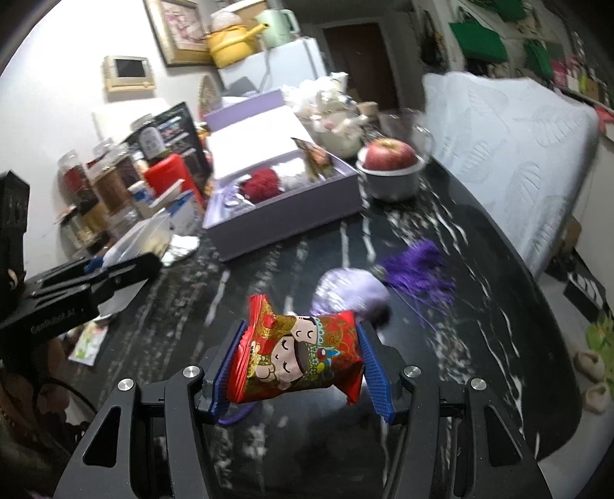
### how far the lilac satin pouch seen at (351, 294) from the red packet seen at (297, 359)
10.3cm.

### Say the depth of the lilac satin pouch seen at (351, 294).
18.5cm.

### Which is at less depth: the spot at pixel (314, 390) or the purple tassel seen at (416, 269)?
The spot at pixel (314, 390).

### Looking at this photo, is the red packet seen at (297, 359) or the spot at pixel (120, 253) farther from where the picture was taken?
The spot at pixel (120, 253).

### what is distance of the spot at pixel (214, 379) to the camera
7.0cm.

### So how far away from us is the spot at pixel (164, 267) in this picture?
36.9cm.

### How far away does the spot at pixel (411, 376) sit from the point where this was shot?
7.0cm.

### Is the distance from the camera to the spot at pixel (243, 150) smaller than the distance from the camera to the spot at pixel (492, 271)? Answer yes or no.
No.

